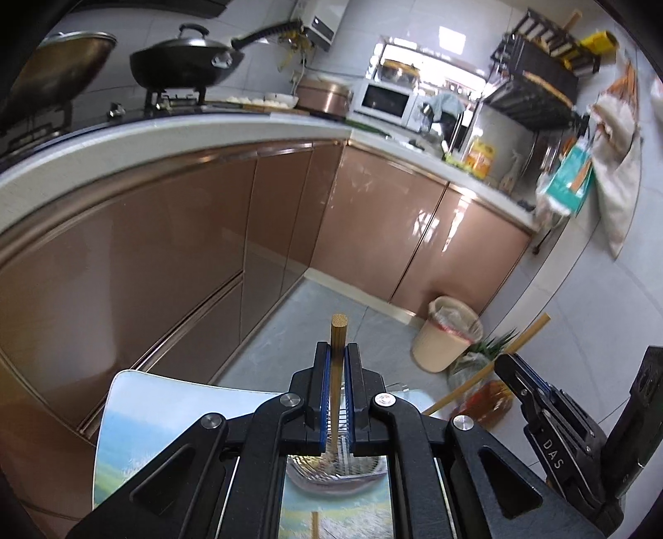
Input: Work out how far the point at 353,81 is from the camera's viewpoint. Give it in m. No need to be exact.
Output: 1.18 m
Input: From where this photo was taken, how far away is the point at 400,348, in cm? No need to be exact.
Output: 118 cm
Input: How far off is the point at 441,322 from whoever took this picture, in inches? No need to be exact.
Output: 37 in
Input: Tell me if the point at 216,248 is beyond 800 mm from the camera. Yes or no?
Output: No
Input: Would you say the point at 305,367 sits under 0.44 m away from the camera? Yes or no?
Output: No
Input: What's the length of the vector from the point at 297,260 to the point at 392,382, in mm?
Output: 660 mm
